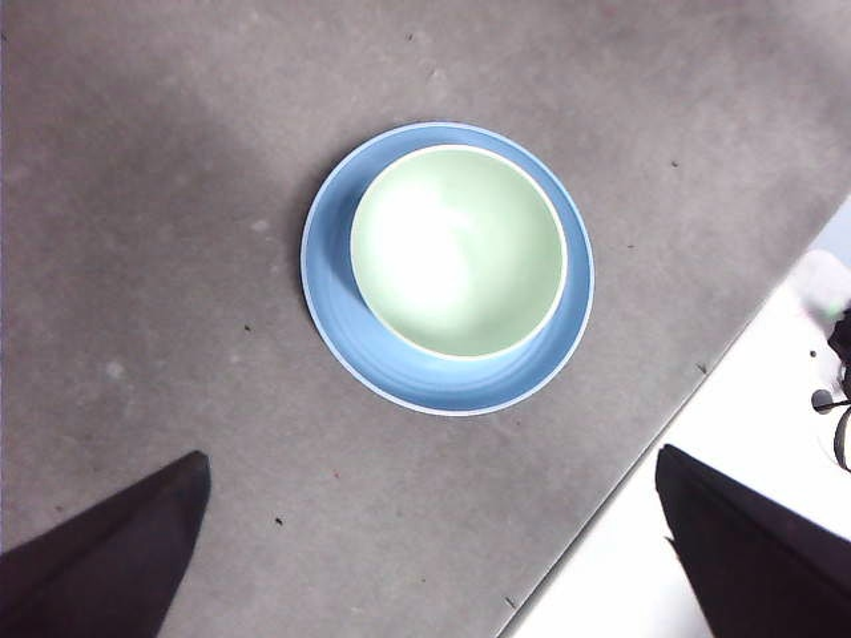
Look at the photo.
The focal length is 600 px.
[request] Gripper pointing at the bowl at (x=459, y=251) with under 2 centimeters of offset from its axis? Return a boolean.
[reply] False
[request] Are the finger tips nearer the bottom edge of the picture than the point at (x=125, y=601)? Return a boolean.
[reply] False
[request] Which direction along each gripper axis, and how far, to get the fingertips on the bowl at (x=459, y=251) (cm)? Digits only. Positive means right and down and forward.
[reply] [1.6, 3.2, 30.7]
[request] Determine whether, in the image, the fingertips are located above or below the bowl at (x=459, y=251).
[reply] Below
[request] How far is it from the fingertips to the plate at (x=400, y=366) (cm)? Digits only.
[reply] 27.8
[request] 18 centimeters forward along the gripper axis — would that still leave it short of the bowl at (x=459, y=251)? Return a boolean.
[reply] True
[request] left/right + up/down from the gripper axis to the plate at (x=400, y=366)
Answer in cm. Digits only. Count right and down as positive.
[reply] [-2.4, 9.8]
